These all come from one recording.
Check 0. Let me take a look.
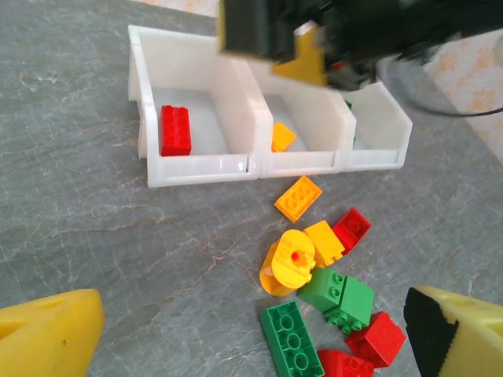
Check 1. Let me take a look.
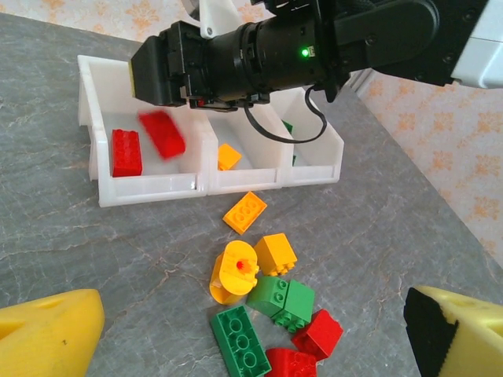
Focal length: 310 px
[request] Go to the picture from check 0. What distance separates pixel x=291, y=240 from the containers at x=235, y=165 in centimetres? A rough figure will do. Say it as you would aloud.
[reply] Ten centimetres
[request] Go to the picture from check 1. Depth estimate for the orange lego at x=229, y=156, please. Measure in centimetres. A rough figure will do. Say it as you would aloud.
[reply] Forty-two centimetres
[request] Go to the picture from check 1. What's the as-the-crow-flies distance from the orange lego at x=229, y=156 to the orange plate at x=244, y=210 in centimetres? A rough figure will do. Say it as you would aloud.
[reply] Eight centimetres
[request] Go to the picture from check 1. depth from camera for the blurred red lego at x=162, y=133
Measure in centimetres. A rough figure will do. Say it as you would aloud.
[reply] Thirty-eight centimetres
